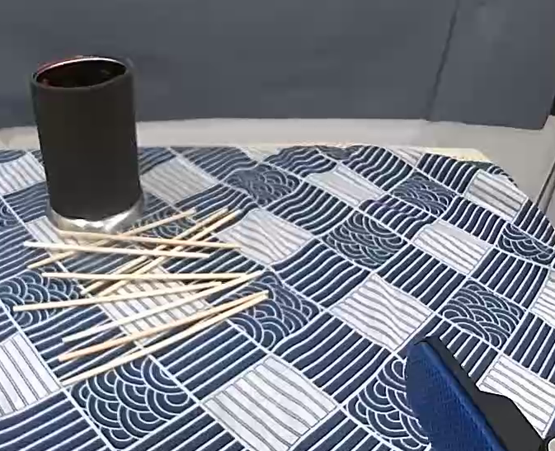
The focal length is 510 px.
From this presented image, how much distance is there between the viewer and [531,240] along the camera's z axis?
1.798 feet

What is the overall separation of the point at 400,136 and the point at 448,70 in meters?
0.131

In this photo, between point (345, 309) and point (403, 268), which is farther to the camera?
point (403, 268)

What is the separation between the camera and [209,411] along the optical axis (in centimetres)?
35.5

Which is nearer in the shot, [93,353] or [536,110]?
[93,353]

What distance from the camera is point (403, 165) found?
664 mm

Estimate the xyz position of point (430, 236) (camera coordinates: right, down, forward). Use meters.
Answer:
(0.170, 0.013, 0.542)

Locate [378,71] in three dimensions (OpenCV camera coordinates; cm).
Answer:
(15.5, -22.4, 71.6)

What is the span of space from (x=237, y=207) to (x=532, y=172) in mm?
617

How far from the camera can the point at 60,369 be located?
1.198ft

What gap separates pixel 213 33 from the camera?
649mm

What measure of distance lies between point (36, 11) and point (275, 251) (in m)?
0.454

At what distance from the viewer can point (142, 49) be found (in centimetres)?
64.7

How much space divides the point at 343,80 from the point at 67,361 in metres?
0.541

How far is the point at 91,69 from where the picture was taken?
501 millimetres

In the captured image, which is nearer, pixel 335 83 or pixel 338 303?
pixel 338 303

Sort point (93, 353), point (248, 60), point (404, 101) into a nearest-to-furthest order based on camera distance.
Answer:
1. point (93, 353)
2. point (248, 60)
3. point (404, 101)

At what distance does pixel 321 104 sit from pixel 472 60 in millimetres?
254

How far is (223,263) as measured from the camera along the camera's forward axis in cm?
48.9

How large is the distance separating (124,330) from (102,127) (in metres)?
0.194

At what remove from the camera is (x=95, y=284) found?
0.445 m

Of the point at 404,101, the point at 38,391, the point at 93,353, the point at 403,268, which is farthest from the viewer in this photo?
the point at 404,101

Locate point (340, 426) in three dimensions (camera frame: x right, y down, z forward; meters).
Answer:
(0.050, 0.147, 0.352)
